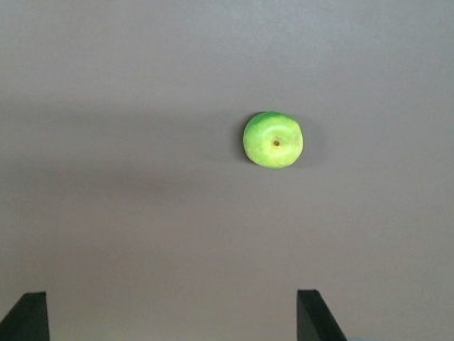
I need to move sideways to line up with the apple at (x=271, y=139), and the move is 0.11 metres to the right.
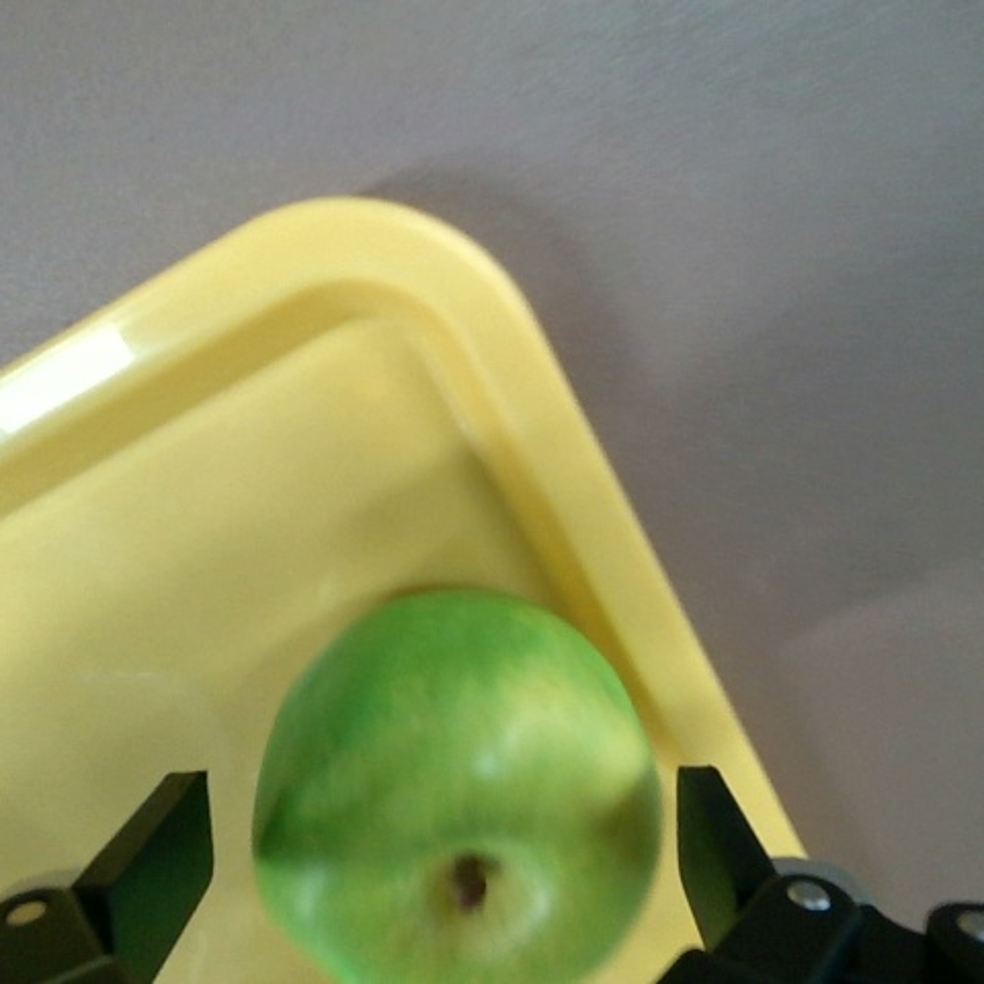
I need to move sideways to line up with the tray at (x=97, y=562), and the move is 0.08 metres to the left.
